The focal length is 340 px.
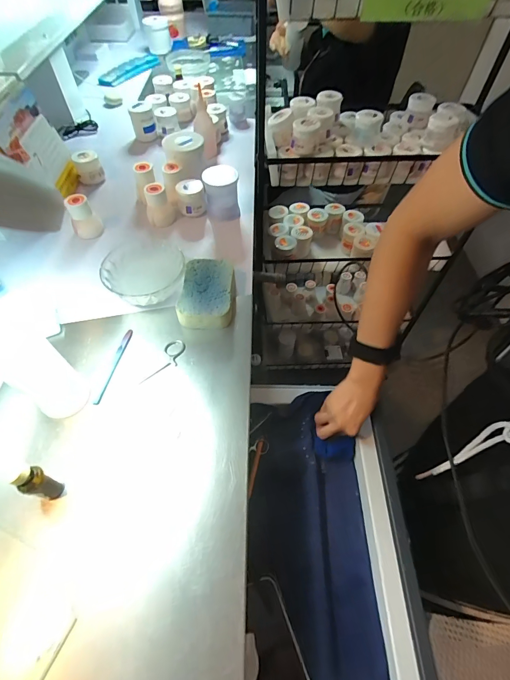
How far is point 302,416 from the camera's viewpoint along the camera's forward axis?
0.564 m

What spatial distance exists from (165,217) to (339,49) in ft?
2.646

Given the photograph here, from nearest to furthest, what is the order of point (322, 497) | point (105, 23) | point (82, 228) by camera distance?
point (322, 497), point (82, 228), point (105, 23)

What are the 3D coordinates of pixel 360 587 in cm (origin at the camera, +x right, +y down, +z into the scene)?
(14.3, 33.4, 45.6)

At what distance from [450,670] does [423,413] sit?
77.8 centimetres

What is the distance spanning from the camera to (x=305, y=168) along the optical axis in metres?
0.667

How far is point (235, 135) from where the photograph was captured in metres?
0.817

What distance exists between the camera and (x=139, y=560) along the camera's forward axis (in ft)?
1.088

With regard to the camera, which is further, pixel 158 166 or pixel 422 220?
pixel 158 166

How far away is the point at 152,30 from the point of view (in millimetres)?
1078

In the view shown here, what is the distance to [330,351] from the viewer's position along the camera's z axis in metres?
1.287

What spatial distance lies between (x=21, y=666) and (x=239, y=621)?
18.7 centimetres

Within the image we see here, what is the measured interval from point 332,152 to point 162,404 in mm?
572

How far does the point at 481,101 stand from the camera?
741 mm

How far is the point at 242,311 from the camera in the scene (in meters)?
0.522

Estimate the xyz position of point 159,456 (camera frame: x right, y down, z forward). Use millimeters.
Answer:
(-110, 135, 390)

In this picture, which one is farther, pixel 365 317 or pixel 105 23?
pixel 105 23

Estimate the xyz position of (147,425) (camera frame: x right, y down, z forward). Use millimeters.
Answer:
(-133, 105, 415)

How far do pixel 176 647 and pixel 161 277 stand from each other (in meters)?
0.438

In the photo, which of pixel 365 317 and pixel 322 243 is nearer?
pixel 365 317

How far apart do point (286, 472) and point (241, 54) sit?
4.177ft

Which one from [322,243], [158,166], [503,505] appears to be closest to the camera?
[503,505]

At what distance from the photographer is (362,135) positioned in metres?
0.665
